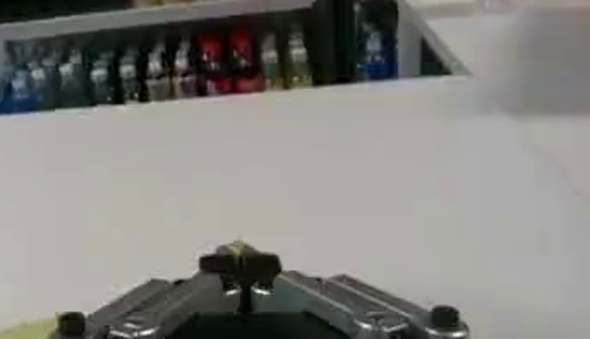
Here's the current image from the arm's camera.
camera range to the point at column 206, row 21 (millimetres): 1461
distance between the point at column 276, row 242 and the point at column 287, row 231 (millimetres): 14
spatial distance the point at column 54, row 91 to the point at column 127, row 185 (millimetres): 967
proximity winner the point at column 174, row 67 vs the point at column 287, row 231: point at column 287, row 231
